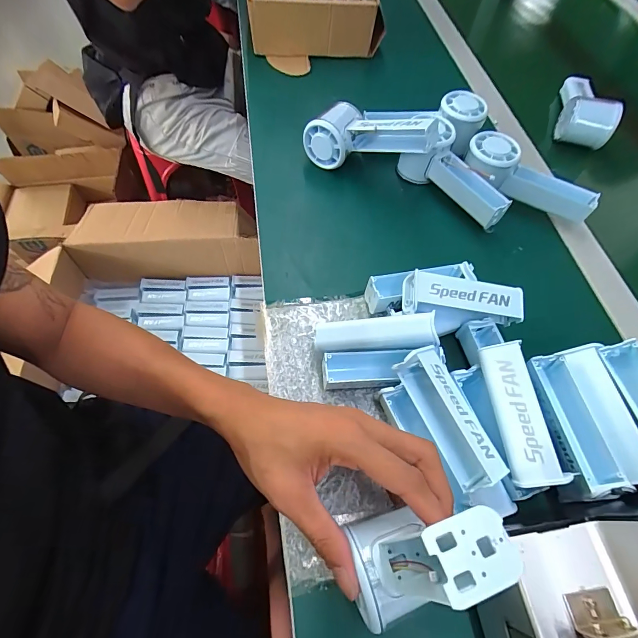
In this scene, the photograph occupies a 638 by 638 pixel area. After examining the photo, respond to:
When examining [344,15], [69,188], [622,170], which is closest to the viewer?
[344,15]

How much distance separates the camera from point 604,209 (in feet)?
4.87

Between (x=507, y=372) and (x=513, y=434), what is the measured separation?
0.04 metres

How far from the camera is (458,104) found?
0.45 metres

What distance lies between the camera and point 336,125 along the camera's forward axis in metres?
0.41

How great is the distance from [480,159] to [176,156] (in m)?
0.70

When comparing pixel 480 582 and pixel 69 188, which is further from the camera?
pixel 69 188

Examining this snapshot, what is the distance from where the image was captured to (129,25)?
667mm

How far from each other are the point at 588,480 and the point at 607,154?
5.229ft

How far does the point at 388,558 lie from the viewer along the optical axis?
212 millimetres

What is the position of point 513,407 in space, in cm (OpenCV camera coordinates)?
(14.3, 6.5, 26.5)

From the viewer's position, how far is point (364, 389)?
318 mm

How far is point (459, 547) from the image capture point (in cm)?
13.6

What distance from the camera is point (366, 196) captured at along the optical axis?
1.441 ft

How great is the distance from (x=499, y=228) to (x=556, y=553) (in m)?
0.33

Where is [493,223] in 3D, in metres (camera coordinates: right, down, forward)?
(0.194, -0.106, 0.403)

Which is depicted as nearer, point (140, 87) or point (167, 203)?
point (140, 87)

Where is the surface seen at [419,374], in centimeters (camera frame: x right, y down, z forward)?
(8.1, 4.5, 29.4)

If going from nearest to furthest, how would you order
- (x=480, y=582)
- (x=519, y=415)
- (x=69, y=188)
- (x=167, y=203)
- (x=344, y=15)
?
(x=480, y=582) → (x=519, y=415) → (x=344, y=15) → (x=167, y=203) → (x=69, y=188)

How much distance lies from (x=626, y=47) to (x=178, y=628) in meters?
1.77

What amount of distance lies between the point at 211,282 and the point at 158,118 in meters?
0.36

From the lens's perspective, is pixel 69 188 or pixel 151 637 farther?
pixel 69 188

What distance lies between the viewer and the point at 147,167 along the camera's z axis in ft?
2.99
